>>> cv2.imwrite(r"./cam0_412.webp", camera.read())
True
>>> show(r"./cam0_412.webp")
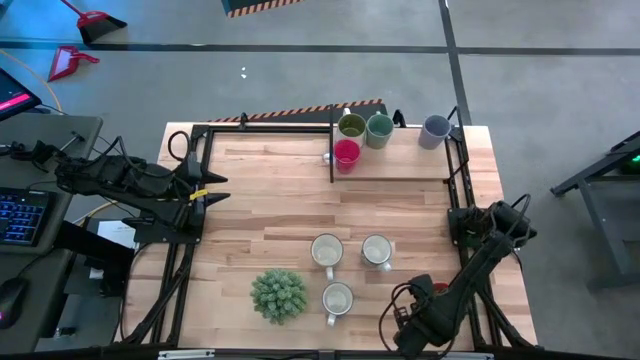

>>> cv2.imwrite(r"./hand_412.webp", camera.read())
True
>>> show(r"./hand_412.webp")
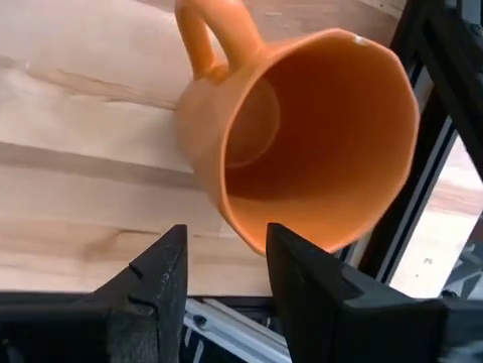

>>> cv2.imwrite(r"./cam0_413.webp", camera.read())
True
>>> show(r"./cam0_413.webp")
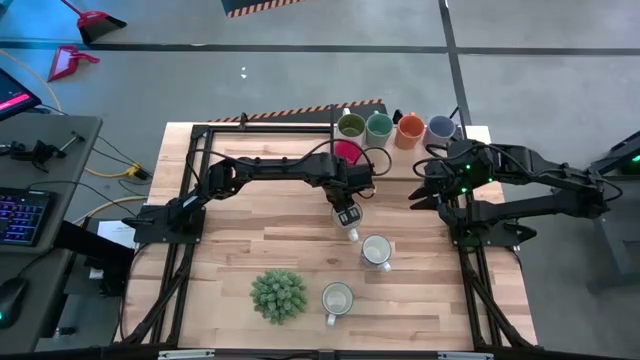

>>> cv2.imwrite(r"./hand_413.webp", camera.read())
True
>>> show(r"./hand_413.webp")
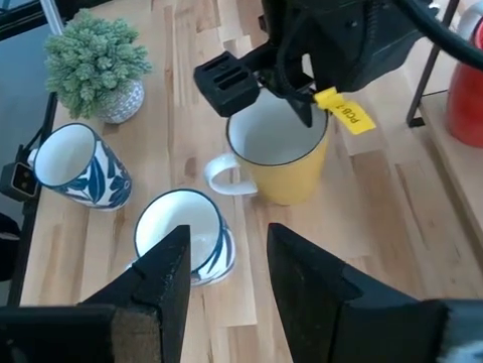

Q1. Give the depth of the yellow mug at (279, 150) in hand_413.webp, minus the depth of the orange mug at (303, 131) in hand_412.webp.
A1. 12.5 cm

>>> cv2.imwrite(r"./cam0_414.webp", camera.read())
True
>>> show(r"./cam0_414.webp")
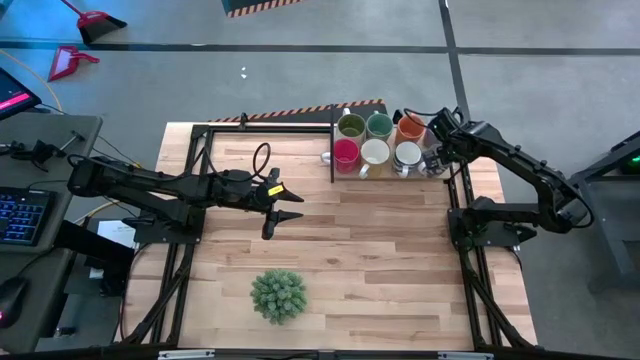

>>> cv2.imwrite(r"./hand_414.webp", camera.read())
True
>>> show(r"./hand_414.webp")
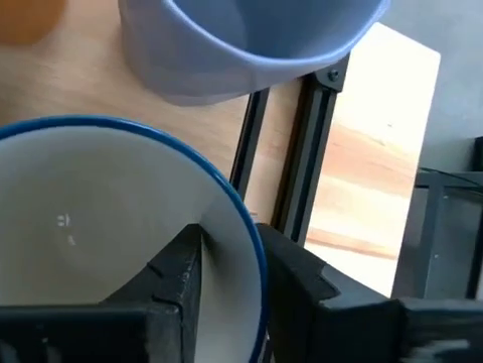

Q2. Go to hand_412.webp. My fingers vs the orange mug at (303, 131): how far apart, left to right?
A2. 5.0 cm to the right

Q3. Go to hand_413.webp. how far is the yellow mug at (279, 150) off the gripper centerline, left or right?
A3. 6.6 cm to the right

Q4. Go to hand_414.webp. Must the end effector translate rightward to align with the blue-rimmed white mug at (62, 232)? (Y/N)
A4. N

